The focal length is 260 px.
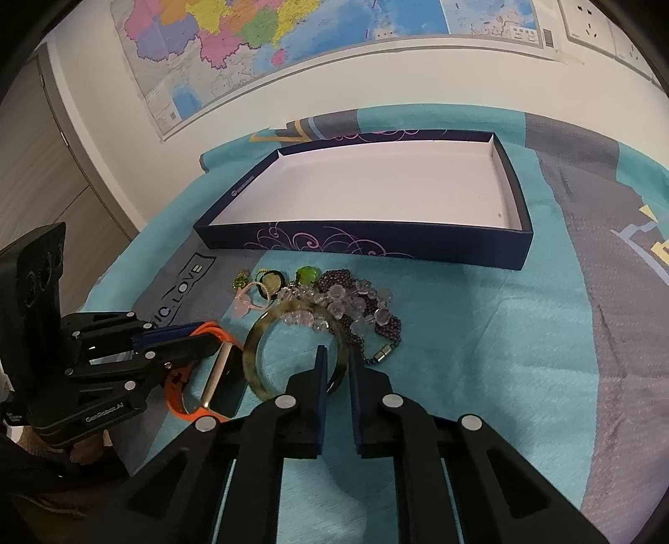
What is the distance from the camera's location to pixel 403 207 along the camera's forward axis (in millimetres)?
203

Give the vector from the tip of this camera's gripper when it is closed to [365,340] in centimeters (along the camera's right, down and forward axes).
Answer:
(1.5, -0.8, 0.9)

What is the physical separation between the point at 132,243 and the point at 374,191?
47.0cm

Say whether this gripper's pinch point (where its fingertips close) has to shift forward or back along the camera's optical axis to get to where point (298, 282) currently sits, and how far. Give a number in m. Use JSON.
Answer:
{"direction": "forward", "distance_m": 0.045}

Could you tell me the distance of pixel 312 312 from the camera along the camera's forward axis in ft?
0.490

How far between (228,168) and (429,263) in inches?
19.81

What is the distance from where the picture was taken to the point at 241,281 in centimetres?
19.9

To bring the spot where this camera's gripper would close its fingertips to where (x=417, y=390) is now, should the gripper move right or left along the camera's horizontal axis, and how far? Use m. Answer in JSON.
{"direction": "right", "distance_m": 0.038}

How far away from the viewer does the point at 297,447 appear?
6.5 centimetres

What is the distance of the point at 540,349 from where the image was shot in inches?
3.96

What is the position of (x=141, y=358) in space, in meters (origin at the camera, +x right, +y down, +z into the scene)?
(-0.111, 0.039, 0.111)

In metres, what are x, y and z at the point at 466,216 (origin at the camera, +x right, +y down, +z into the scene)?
(0.102, -0.057, 0.176)

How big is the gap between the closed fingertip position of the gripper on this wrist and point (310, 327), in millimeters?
33

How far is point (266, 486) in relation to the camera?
0.045m

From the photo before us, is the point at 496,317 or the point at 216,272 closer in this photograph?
the point at 496,317

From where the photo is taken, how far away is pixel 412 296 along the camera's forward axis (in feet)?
0.484

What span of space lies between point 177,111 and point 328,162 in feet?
1.711

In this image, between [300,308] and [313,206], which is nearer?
[300,308]

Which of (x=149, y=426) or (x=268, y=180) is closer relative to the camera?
(x=149, y=426)

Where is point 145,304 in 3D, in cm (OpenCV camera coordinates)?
(-21.7, 1.7, 23.3)

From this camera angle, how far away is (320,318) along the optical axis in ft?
0.486

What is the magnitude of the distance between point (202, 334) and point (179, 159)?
0.730m

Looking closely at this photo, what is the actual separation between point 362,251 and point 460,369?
0.102m

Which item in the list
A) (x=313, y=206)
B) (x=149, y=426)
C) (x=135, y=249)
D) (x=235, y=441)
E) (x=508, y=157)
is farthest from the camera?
(x=135, y=249)

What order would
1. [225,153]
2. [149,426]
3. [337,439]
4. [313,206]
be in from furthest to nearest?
[225,153] → [313,206] → [149,426] → [337,439]

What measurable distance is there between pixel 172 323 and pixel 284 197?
0.586 ft

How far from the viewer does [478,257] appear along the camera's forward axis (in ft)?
0.459
